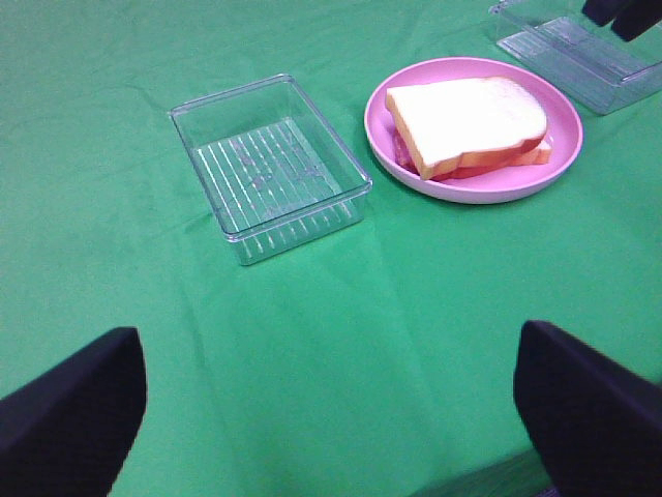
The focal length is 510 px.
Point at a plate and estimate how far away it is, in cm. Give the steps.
Pixel: (509, 183)
Endpoints: (366, 130), (582, 130)
Size in pixels = 582 − 366 = 216 px
Real size ≈ 20.7 cm
Distance = focal length × real size ÷ size in pixels = 510 × 20.7 ÷ 216 = 48.9 cm
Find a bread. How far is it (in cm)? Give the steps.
Pixel: (465, 123)
Endpoints: (400, 134), (546, 116)
Size in pixels = √((546 − 400)² + (134 − 116)²) = 147 px
Real size ≈ 14.2 cm
Distance = focal length × real size ÷ size in pixels = 510 × 14.2 ÷ 147 = 49.3 cm
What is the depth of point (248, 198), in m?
0.493
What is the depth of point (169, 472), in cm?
33.6
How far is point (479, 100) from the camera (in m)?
0.517
